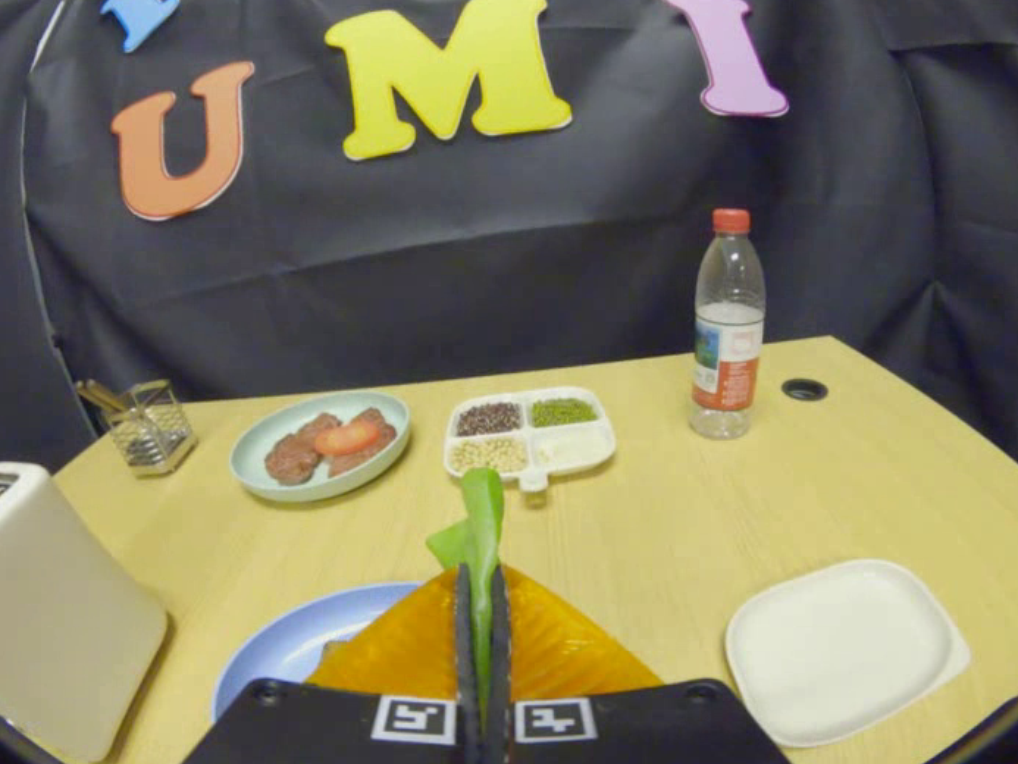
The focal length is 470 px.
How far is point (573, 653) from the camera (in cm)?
8.7
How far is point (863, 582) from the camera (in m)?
0.20
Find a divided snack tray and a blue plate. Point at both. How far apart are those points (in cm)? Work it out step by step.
Divided snack tray: at (556, 450), depth: about 42.0 cm
Blue plate: at (282, 653), depth: about 21.0 cm
Gap across the image: about 21.3 cm
Depth gap = 42.0 - 21.0 = 21.0 cm
Straight-line distance = sqrt(gap across the image^2 + depth gap^2) = sqrt(21.3^2 + 21.0^2) = 29.9 cm
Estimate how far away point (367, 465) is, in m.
0.41
